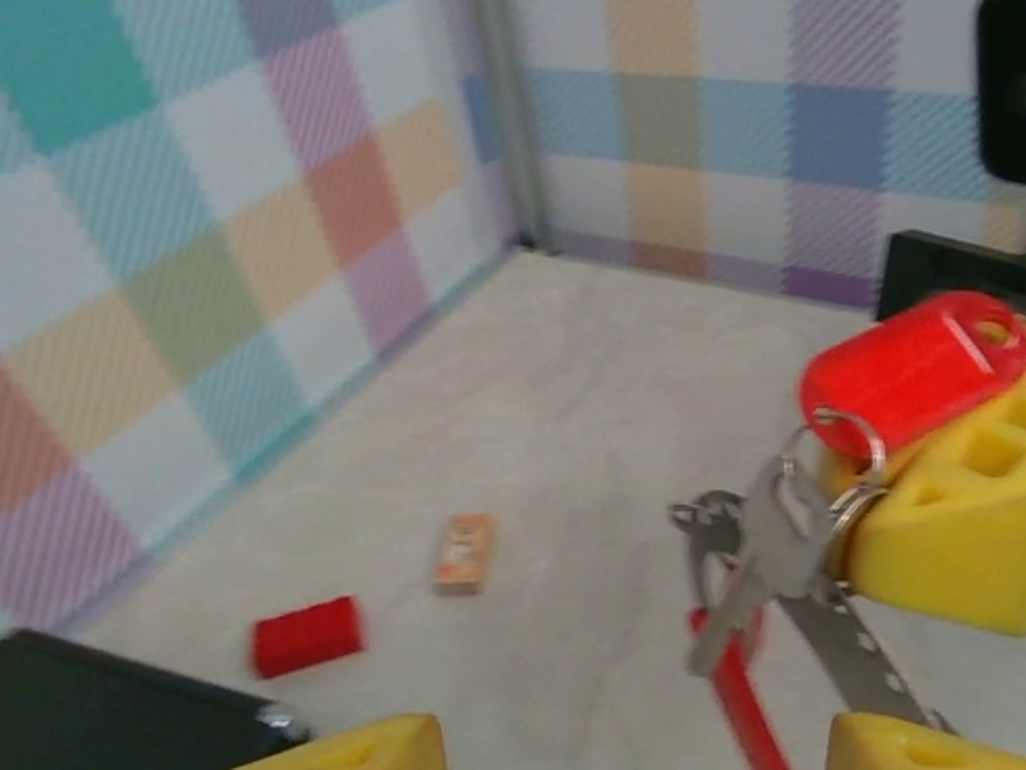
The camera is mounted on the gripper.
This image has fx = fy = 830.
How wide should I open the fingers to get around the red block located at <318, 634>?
33 mm
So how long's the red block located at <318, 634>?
64 mm
